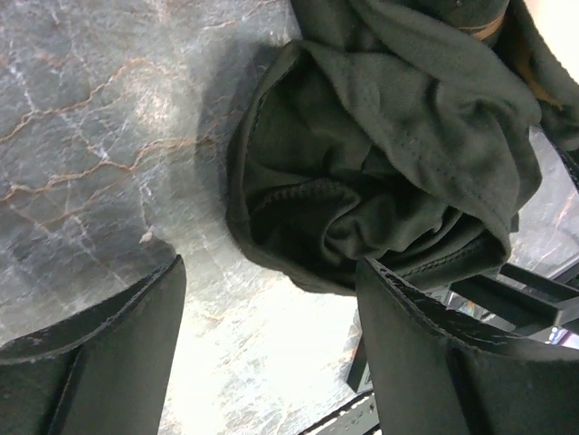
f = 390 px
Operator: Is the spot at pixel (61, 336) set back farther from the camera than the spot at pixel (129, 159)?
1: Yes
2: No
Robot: 2
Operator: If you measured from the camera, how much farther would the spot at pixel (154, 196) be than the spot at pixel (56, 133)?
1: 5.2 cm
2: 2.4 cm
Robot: 2
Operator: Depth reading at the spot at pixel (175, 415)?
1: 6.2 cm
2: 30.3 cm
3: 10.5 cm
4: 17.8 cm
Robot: 4
